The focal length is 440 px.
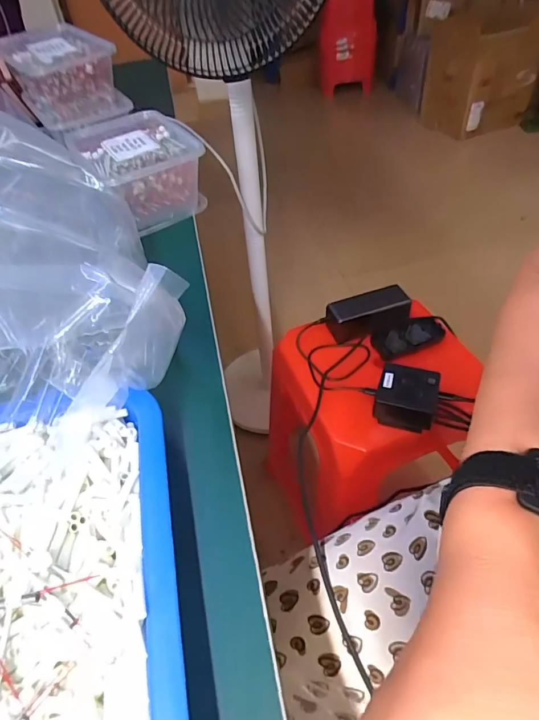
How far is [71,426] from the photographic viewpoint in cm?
27.6

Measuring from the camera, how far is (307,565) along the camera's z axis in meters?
0.42

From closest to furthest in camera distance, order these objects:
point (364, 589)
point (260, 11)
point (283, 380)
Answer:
1. point (364, 589)
2. point (283, 380)
3. point (260, 11)

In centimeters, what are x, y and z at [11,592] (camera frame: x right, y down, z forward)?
(-12.4, 11.2, 21.0)

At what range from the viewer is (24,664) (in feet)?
0.63

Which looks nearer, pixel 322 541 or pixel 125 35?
pixel 322 541

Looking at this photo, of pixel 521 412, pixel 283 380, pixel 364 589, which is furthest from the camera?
pixel 283 380

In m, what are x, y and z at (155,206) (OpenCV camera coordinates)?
(-0.130, -0.175, 0.498)

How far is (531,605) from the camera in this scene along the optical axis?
0.16 m

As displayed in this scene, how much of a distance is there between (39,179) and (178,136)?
0.600 ft

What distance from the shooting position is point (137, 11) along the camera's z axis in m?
0.51

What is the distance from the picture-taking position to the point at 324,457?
0.65 metres

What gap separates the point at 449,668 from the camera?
150mm

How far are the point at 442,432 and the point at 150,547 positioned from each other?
481mm

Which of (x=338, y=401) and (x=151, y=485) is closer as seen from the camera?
(x=151, y=485)

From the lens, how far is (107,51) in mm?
586

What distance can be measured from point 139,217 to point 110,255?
0.645 ft

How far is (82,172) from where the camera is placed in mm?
412

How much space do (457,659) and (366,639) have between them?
241 millimetres

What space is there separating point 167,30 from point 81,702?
628mm

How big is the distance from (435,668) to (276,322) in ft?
5.85

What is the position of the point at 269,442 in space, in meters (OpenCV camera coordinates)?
(-0.001, 0.208, 1.103)

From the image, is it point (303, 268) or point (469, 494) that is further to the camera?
point (303, 268)
